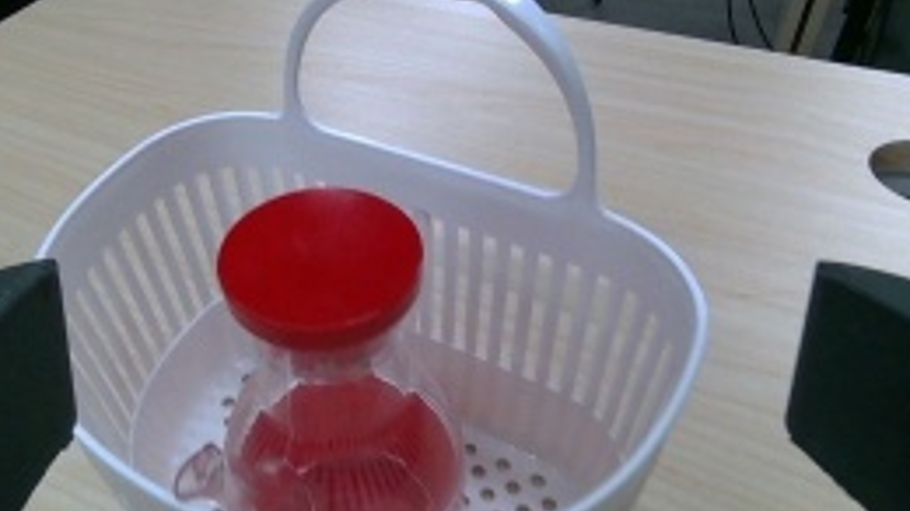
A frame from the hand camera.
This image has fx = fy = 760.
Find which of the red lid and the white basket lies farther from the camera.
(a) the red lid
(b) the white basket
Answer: b
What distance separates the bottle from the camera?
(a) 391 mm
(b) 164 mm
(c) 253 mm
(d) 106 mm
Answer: b
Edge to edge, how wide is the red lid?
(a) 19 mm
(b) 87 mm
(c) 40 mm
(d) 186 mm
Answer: c
